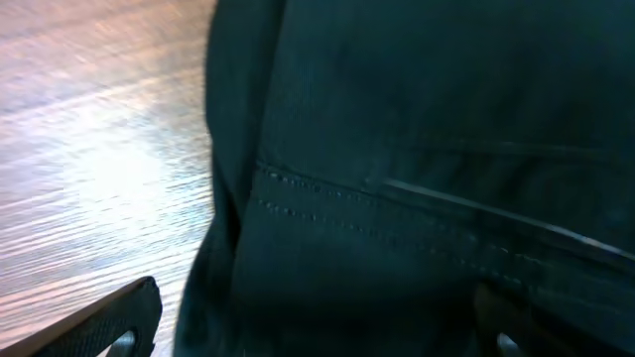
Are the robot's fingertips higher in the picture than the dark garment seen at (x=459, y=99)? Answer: No.
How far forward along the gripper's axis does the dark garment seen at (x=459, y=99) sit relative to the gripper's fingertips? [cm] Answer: Around 5.7 cm forward.
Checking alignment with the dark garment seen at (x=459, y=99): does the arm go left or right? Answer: Right, I think.
